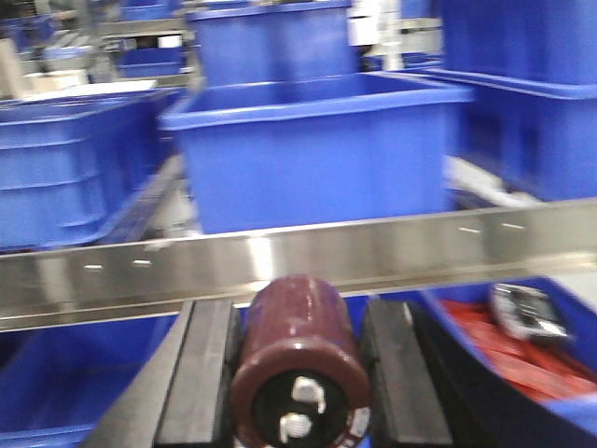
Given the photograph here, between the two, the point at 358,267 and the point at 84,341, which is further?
the point at 84,341

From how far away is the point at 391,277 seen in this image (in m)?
0.596

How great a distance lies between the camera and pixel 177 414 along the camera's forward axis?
77 millimetres

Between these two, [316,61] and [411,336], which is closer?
[411,336]

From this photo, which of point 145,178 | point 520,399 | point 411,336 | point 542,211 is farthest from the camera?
point 145,178

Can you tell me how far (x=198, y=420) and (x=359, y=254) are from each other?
519 millimetres

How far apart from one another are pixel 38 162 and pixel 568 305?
3.433ft

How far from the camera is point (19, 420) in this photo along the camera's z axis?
3.344 ft

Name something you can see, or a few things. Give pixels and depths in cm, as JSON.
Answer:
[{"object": "blue bin", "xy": [308, 150], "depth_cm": 56.4}, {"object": "steel rail", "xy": [420, 245], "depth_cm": 58.7}, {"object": "cylindrical capacitor", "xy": [300, 365], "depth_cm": 9.5}]

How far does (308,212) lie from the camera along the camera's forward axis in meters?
0.592

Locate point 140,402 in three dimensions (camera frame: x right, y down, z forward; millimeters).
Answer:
(-26, 33, 78)

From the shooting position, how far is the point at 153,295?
59.4cm

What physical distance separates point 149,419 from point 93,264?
56.2 centimetres

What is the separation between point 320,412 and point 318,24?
39.48 inches

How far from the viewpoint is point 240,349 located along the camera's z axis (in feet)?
0.332

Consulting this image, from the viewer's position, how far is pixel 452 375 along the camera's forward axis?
8.1 cm

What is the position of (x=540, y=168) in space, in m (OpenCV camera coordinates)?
(0.343, -0.056, 0.649)

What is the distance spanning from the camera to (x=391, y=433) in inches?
2.87
